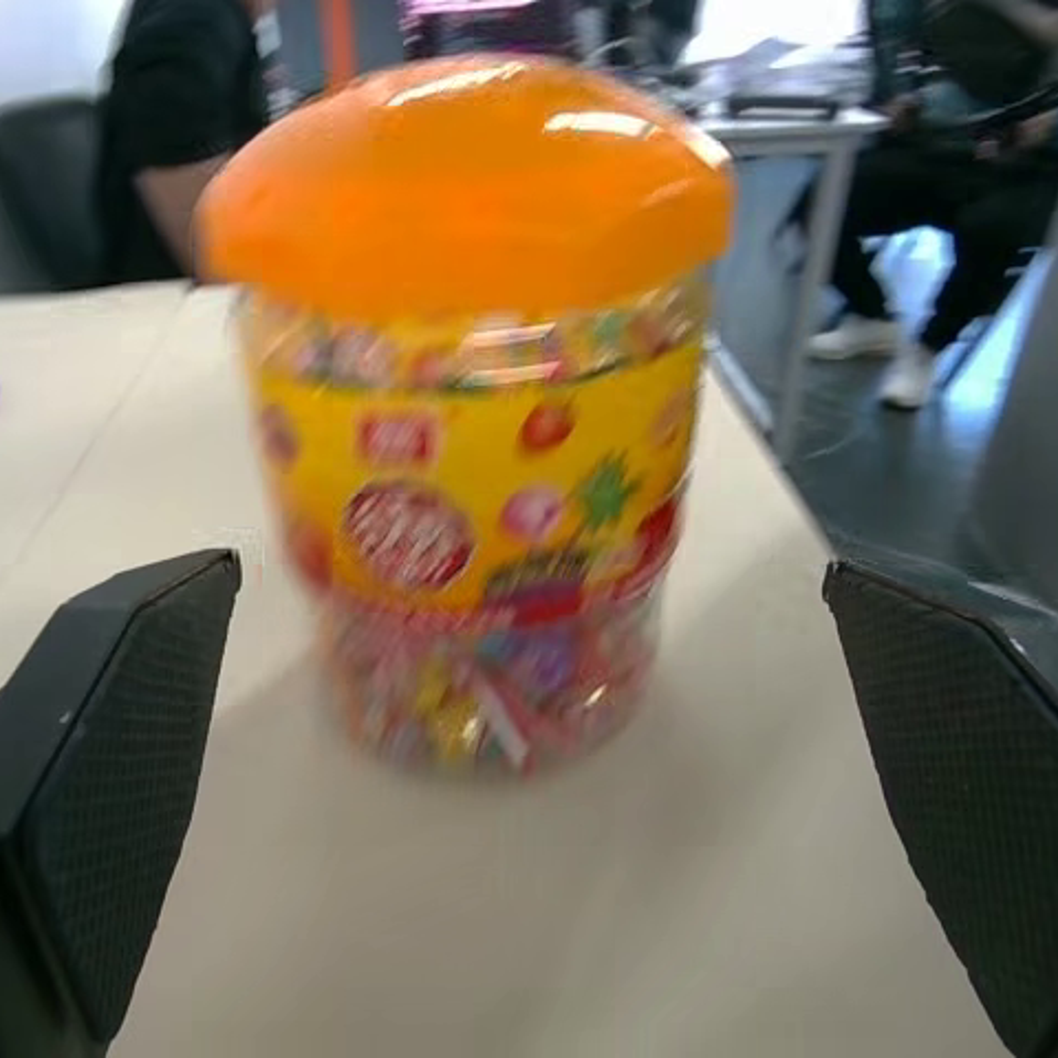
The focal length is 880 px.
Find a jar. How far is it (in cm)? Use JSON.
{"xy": [474, 441], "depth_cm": 18.8}
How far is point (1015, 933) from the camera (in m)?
0.068
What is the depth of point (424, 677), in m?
0.241
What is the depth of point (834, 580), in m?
0.104
